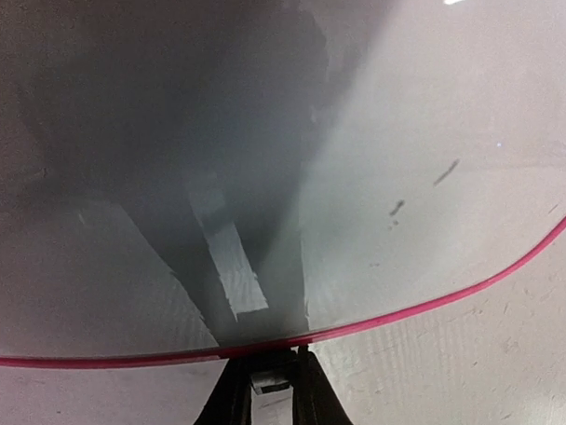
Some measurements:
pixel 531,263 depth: 13.9 cm.
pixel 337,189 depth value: 11.7 cm.
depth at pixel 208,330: 10.5 cm.
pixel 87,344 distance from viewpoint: 9.5 cm.
